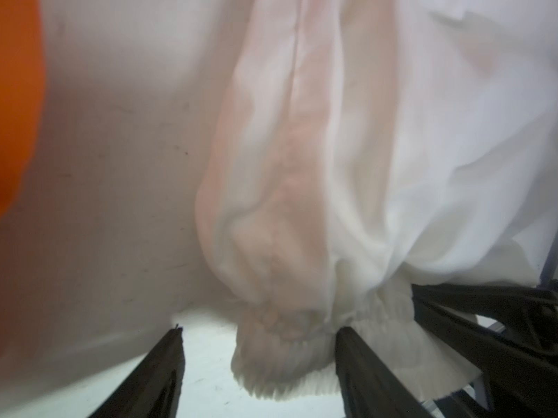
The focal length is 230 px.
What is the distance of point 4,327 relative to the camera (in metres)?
0.07

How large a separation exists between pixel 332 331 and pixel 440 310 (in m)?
0.07

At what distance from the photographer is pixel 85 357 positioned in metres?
0.08

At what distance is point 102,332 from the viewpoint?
8.1 centimetres

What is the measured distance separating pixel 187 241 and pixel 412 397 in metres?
0.08

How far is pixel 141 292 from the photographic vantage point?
8.4cm

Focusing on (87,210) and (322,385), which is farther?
(322,385)

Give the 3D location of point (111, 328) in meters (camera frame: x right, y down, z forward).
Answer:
(-0.062, 0.041, 0.083)

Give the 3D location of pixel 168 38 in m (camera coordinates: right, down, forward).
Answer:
(-0.031, -0.044, 0.063)

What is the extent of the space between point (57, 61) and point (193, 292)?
0.08 metres

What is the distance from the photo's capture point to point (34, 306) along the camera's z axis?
69 millimetres

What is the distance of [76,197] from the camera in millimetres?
66

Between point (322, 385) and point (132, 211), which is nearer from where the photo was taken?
point (132, 211)

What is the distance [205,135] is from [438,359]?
0.15 m

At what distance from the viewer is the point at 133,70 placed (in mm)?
62

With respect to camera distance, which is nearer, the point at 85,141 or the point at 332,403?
the point at 85,141

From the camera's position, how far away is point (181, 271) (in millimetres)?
89

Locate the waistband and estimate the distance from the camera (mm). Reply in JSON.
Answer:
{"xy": [279, 347], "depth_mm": 89}
